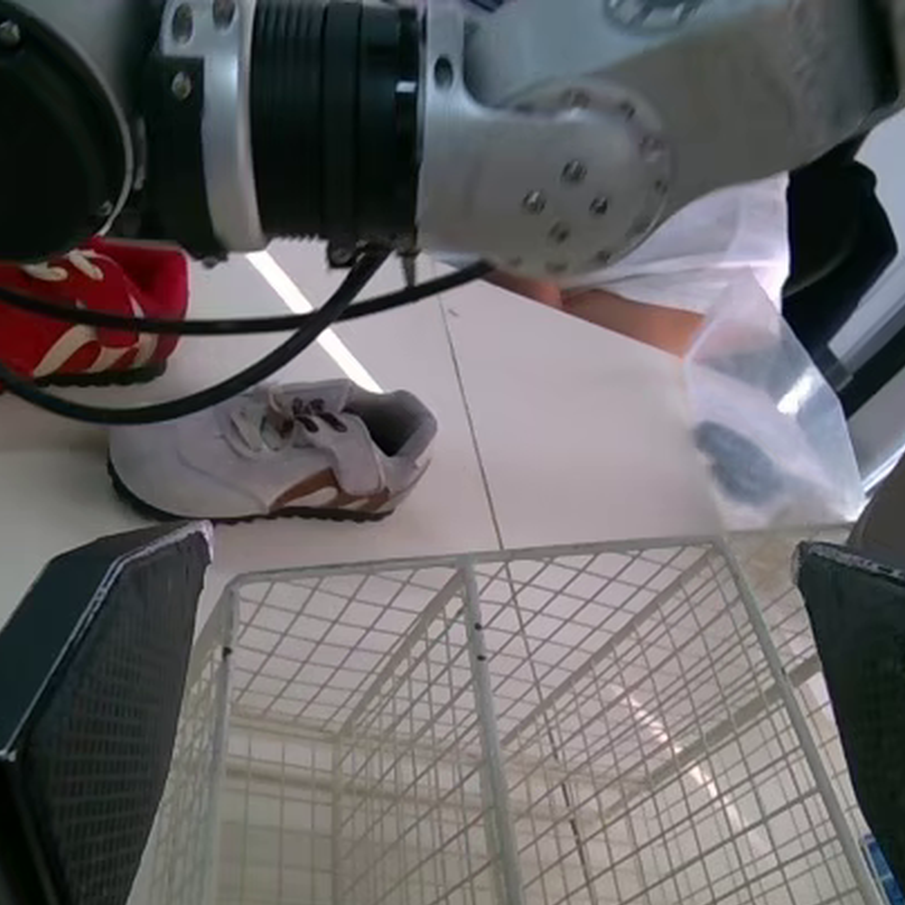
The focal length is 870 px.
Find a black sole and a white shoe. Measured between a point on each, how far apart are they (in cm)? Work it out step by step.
Black sole: pixel (330, 514), depth ≈ 45.0 cm
White shoe: pixel (330, 449), depth ≈ 41.4 cm
Gap across the image ≈ 3.0 cm
Depth gap = 45.0 - 41.4 = 3.6 cm
Straight-line distance = sqrt(gap across the image^2 + depth gap^2) = sqrt(3.0^2 + 3.6^2) = 4.7 cm
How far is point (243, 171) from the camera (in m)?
0.207
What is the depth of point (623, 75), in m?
0.191
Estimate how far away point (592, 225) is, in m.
0.216
